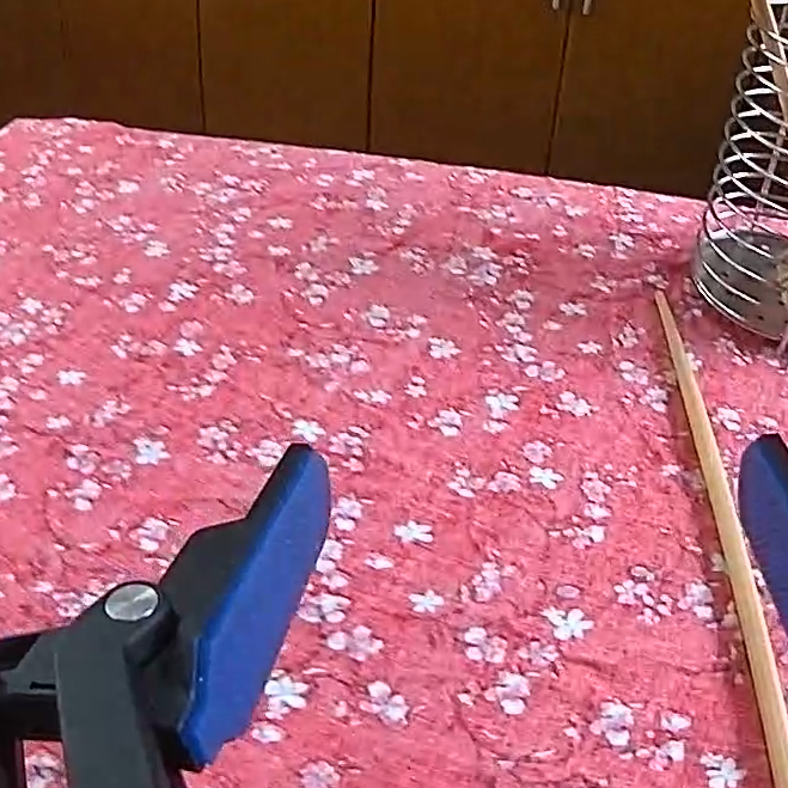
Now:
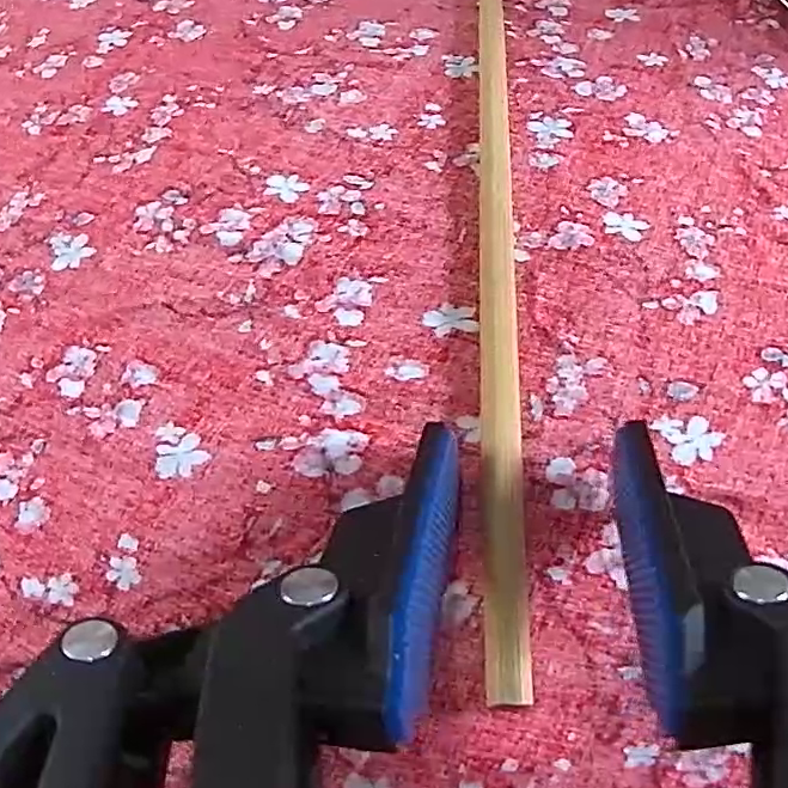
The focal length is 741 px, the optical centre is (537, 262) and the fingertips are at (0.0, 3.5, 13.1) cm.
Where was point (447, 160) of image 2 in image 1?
[424, 422]
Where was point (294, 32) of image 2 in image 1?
[321, 308]
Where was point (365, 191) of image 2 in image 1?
[364, 440]
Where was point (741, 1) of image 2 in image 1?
[674, 293]
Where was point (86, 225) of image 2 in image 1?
[162, 435]
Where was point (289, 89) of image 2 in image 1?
[315, 355]
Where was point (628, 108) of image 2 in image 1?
[563, 387]
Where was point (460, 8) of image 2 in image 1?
[447, 299]
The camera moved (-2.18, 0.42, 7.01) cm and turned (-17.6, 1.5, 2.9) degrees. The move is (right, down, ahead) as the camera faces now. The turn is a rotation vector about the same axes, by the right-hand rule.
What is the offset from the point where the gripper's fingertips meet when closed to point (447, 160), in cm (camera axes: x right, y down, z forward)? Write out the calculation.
In image 1: (424, 422)
Lens distortion: too large to triangulate
Depth: about 17.4 cm
Right of the camera = (x - centre x) * depth / focal length = (447 - 537) * 17.4 / 741 = -2.1 cm
Down from the camera = (y - centre y) * depth / focal length = (160 - 262) * 17.4 / 741 = -2.4 cm
Offset = (right, down, depth) - fingertips = (-2.1, -2.4, 17.4) - (0.0, 3.5, 13.1) = (-2.1, -5.9, 4.3) cm
Is that point where the fingertips would close? no
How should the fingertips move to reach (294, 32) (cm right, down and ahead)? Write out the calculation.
In image 1: (321, 308)
Lens distortion: too large to triangulate
Depth: about 20.1 cm
Right of the camera: about -7.1 cm
Down from the camera: about -6.7 cm
Offset = (right, down, depth) - fingertips = (-7.1, -6.7, 20.1) - (0.0, 3.5, 13.1) = (-7.1, -10.2, 7.0) cm
Is that point where the fingertips would close? no
